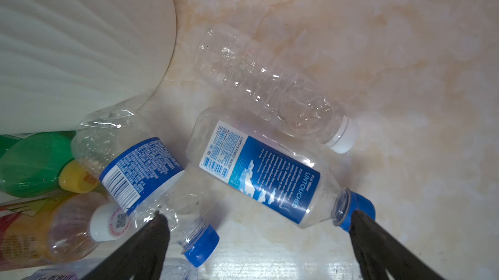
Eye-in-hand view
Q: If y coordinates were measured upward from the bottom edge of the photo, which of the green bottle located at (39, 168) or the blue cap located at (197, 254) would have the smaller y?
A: The blue cap
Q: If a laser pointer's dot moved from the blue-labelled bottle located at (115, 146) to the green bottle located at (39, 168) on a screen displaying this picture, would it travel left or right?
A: Left
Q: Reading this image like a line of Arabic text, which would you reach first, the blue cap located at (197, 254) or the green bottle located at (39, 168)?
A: The blue cap
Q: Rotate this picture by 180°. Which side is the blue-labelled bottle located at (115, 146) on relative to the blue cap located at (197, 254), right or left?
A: Right
